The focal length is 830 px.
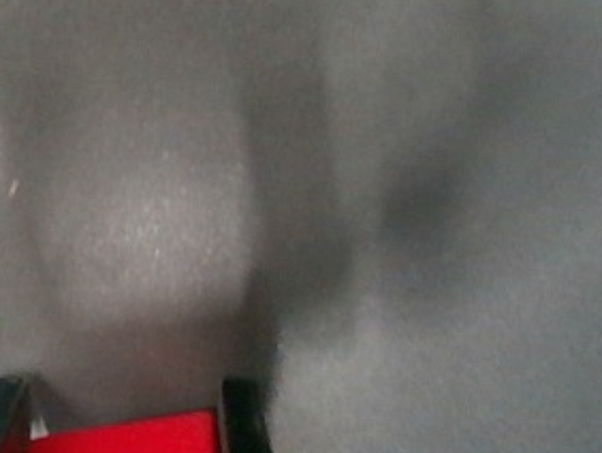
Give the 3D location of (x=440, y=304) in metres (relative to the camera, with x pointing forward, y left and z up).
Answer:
(0.158, -0.025, -0.014)

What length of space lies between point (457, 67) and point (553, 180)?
0.027m

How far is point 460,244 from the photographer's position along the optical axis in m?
0.153

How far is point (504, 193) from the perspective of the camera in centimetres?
15.0

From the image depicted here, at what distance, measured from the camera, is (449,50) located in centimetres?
13.7

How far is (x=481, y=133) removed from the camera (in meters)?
0.144

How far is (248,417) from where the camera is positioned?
0.147 m

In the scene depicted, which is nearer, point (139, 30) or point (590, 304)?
point (139, 30)

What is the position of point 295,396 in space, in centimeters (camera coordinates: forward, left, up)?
(16.3, 0.2, -3.2)

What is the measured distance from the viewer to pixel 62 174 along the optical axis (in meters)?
0.137

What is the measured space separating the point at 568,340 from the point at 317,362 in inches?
1.83

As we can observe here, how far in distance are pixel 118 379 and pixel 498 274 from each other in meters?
0.072

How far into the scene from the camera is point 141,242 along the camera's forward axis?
145 millimetres

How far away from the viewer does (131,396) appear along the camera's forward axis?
15.9cm

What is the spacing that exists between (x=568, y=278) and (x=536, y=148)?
27 mm

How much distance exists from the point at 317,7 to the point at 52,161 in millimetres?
51

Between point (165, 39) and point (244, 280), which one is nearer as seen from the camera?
point (165, 39)

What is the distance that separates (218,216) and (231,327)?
23 millimetres

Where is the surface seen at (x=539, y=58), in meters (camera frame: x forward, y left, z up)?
(0.140, -0.038, 0.027)

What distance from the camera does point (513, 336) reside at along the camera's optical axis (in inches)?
6.44

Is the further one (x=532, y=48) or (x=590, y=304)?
(x=590, y=304)
